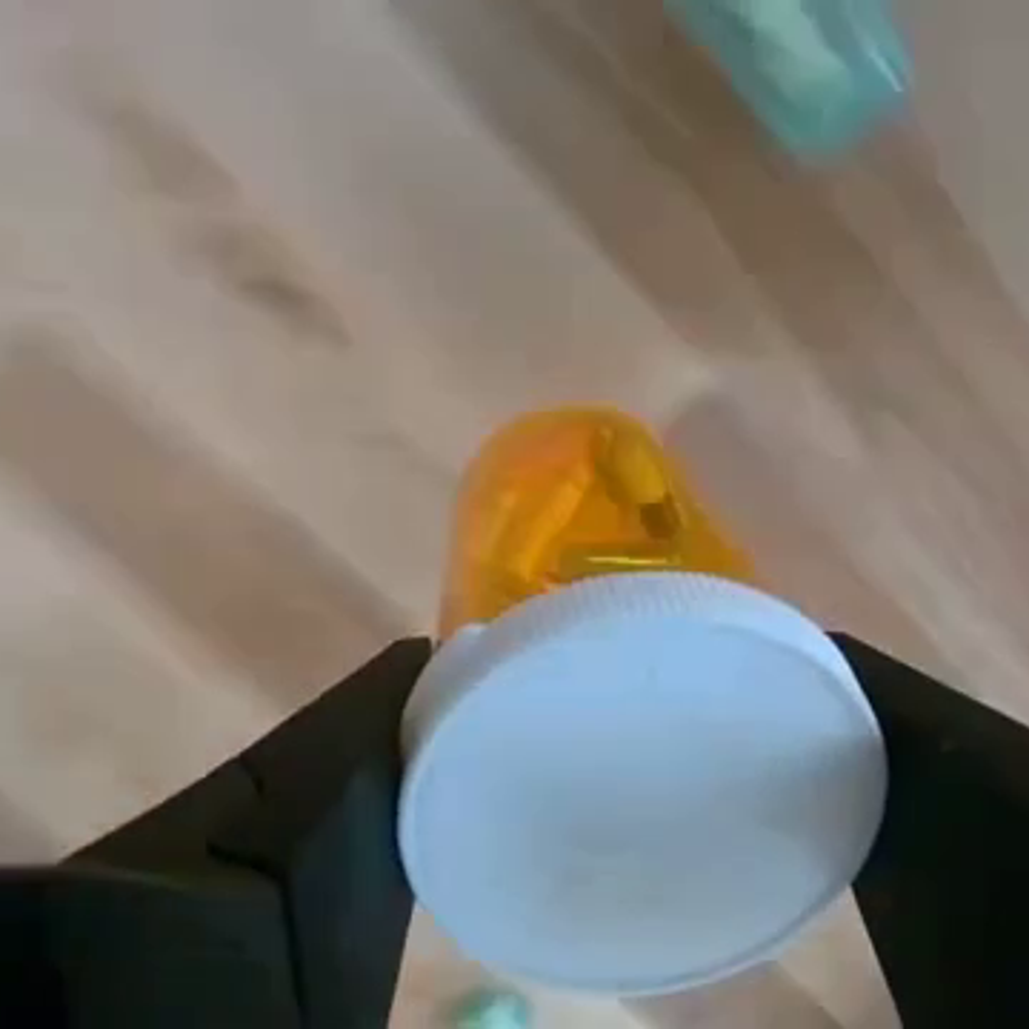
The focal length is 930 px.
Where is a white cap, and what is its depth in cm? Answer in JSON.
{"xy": [644, 796], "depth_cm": 7.9}
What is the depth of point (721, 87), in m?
0.16
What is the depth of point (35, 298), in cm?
18.7
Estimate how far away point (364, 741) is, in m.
0.08
